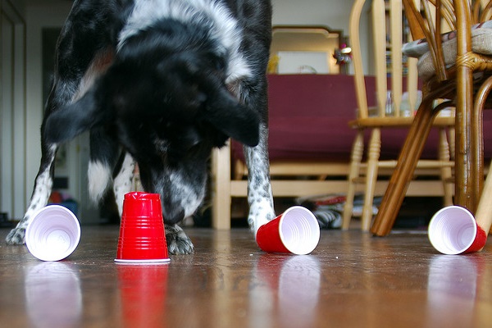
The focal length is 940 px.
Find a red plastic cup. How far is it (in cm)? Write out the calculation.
Location: (142, 230)
Opposite edges: (142, 193), (142, 262)
Size in pixels = 262 - 193 = 69 px
Real size ≈ 12.0 cm
Distance from the camera = focal length × real size / size in pixels = 940 × 12.0 / 69 = 163.5 cm
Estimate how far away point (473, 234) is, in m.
1.767
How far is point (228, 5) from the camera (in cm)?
197.2
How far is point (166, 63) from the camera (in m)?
1.727
